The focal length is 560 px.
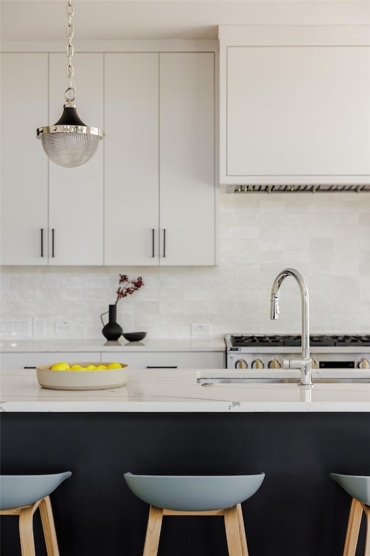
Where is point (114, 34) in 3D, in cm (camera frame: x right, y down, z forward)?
(-44, -151, 348)

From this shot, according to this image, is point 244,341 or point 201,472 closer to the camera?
point 201,472

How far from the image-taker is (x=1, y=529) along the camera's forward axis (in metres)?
1.91

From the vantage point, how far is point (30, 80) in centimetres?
358

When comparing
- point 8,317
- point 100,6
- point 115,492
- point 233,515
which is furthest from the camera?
point 8,317

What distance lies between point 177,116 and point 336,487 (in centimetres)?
251

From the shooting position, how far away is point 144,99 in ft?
11.8

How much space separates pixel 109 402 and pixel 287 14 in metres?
2.63

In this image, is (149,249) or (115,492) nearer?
(115,492)

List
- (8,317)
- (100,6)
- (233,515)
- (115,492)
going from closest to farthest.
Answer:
(233,515), (115,492), (100,6), (8,317)

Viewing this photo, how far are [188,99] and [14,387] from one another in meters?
2.31

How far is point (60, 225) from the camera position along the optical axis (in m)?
3.58

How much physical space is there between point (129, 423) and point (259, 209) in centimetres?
239

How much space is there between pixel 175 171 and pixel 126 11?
0.97 meters

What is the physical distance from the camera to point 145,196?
3576 millimetres

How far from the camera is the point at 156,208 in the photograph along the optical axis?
3.57 m

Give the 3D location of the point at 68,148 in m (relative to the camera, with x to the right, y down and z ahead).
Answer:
(-0.42, -0.47, 2.04)

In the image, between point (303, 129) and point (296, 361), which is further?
point (303, 129)

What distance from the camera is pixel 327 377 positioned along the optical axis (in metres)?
2.30

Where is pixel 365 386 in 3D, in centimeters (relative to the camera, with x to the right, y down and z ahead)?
(63, 38, 196)

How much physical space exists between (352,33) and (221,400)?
2680 millimetres

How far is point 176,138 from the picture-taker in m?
3.58

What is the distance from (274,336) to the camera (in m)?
3.61
